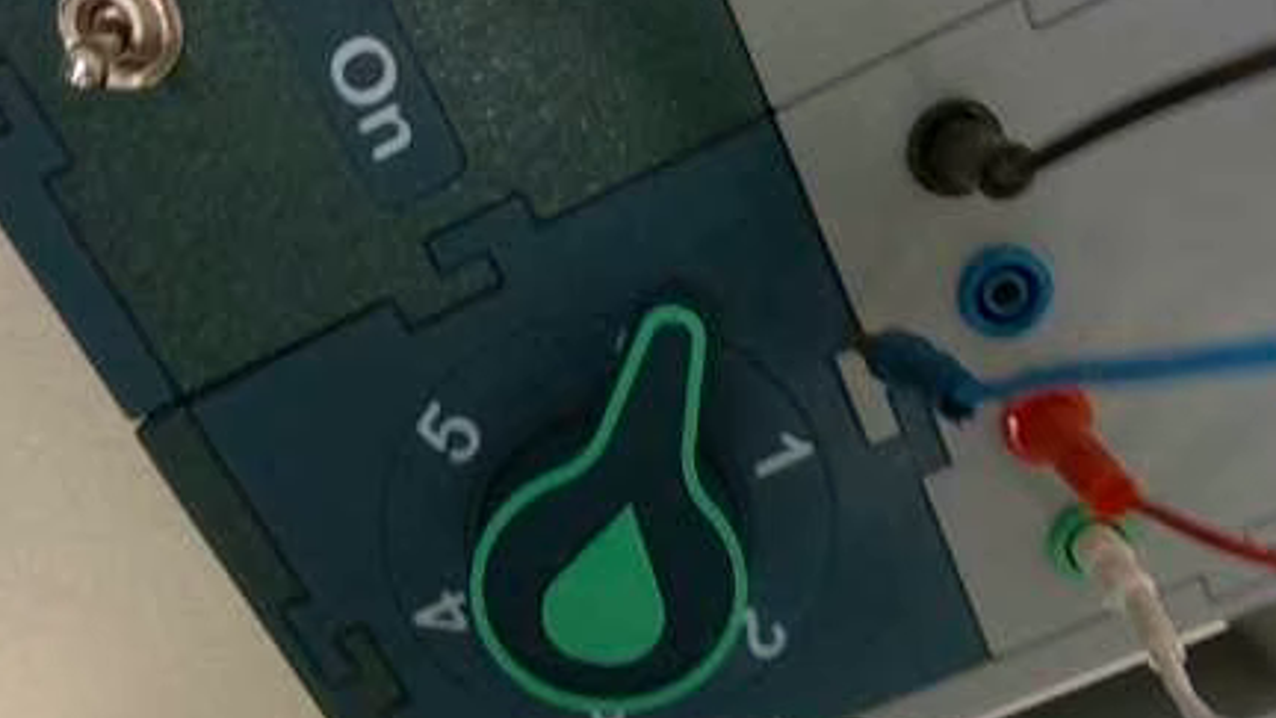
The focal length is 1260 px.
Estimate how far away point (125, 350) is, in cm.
18.7
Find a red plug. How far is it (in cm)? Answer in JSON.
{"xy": [1050, 438], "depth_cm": 18.5}
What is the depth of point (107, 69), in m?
0.168
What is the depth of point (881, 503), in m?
0.198
